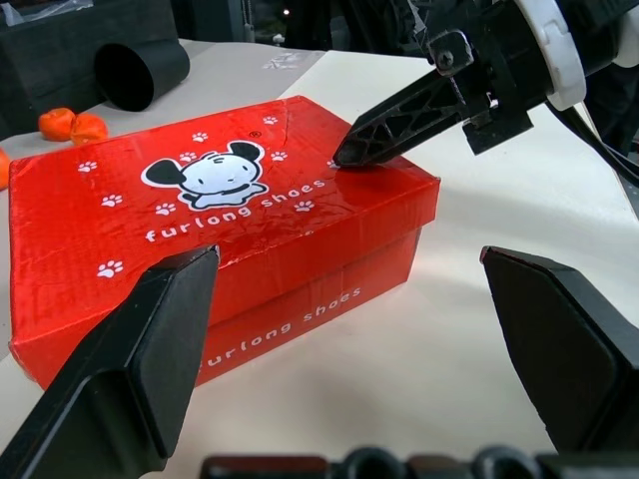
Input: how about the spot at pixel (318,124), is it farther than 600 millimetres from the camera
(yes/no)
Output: No.
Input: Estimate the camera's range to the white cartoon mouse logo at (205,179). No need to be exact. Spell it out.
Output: Two hundred fourteen millimetres.
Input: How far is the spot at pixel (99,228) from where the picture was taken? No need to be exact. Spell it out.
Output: One hundred eighty-two millimetres.
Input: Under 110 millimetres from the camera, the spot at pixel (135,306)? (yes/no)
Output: Yes.
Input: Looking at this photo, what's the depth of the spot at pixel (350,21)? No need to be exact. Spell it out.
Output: One thousand eighty-nine millimetres.
